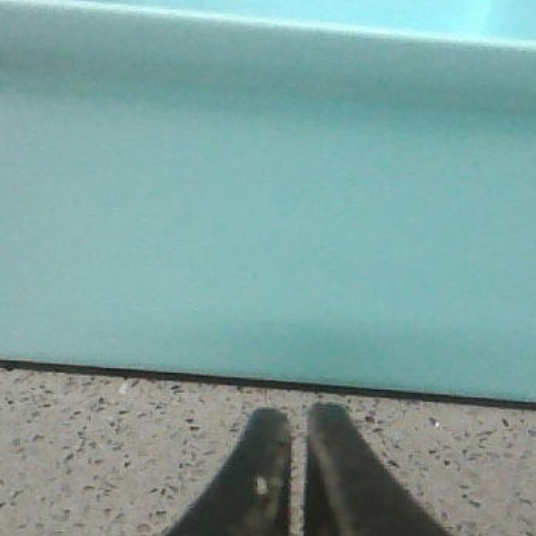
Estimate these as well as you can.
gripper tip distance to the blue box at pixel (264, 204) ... 0.085 metres.
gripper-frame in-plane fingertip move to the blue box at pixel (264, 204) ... 0.006 metres to the left; 0.025 metres up.
